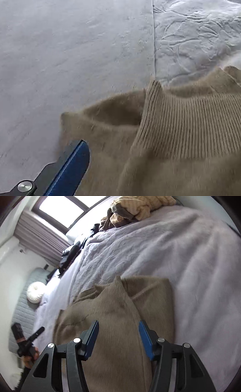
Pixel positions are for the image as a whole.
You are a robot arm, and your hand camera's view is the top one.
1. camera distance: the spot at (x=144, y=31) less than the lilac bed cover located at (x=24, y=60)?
No
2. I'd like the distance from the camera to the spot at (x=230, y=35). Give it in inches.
I'd estimate 11.1 inches.
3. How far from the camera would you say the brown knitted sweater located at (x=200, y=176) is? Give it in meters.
The camera is 0.160 meters from the brown knitted sweater located at (x=200, y=176).
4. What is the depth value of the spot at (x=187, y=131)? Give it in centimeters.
19.3 centimeters.
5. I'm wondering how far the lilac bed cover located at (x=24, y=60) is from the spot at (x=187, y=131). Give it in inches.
About 7.9 inches, straight-line.
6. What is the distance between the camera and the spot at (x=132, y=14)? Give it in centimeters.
30.7 centimeters from the camera.
